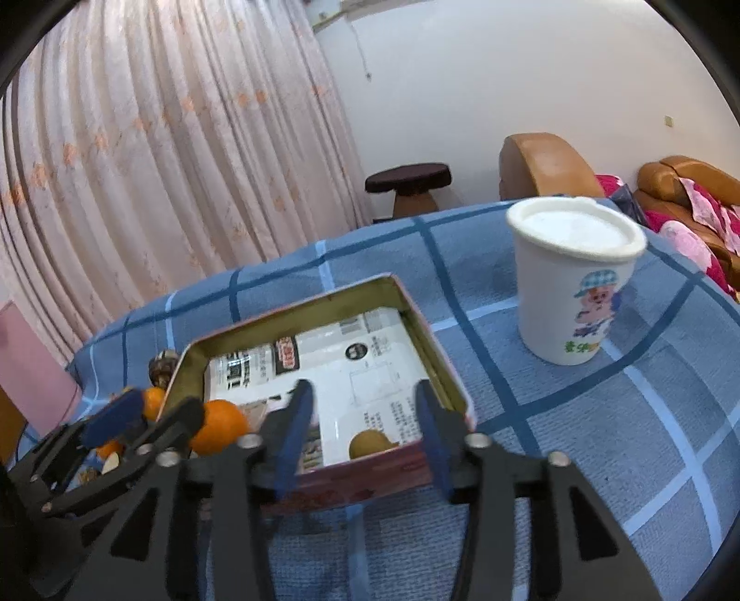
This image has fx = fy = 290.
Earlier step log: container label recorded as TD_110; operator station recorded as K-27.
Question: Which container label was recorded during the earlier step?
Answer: The recorded container label was TD_110.

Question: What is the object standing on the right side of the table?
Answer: It is a white cup with a cartoon character printed on its side.

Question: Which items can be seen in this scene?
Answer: The scene includes a rectangular box lined with newspaper, orange fruit, a white cup, a blue checked tablecloth, a curtain, a stool and brown seating.

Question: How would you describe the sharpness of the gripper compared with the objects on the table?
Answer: The gripper in the foreground appears blurred, whereas the objects on the table are comparatively clear.

Question: How far into the scene is the point at [599, 364], counting from the camera? [centimeters] No need to be exact. Leave out the unit.
Answer: 15

Question: Out of the point at [357, 236] and the white paper cup at [571, 287], which is closer in?
Answer: white paper cup at [571, 287]

Question: Estimate the distance between the camera and the orange at [220, 426]. [centimeters] No need to be exact. Leave out the unit.
Answer: 16

Question: distance the point at [189, 271] and the orange at [220, 426]
[centimeters] No need to be exact. Leave out the unit.
Answer: 119

